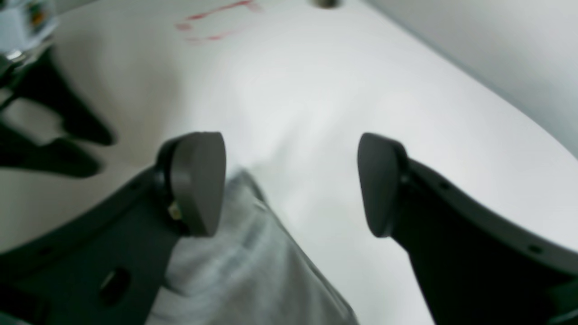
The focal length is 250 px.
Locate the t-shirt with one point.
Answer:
(252,275)

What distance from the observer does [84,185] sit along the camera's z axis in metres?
0.29

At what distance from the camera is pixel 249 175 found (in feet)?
1.03

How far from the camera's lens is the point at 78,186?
0.952 feet

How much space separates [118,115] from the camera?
0.33 m
